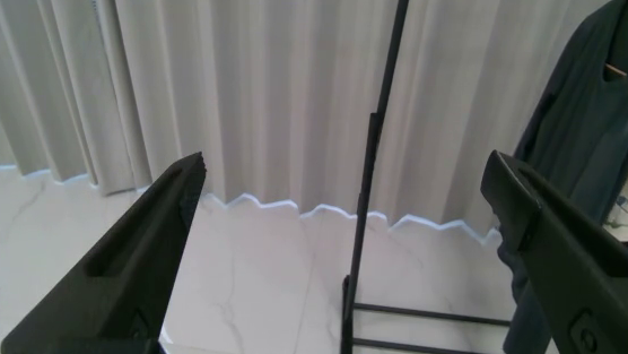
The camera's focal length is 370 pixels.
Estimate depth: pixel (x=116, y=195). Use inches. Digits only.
67.2
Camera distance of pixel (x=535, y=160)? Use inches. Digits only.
35.6
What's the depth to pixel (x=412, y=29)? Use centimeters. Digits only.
130.7
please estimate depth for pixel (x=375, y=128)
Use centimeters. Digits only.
81.9
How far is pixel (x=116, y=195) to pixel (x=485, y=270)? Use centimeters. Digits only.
165.5
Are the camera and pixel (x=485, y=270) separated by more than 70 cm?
Yep.
